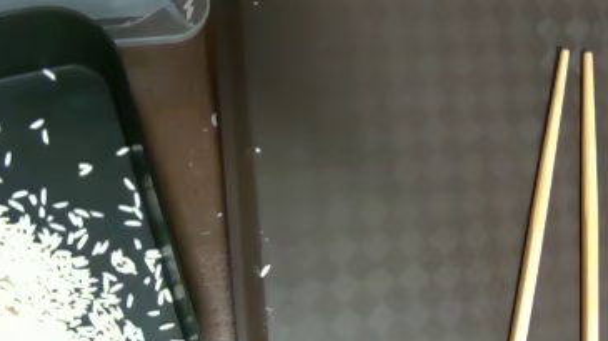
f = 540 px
Does the point at (x=175, y=87) lie beyond 20 cm of the camera? Answer: yes
depth of the chopsticks at (x=592, y=205)
A rough figure will do. Answer: 28 cm
Along the viewing direction, how far away is the point at (x=225, y=311)? A rough figure will do. Answer: 24 cm
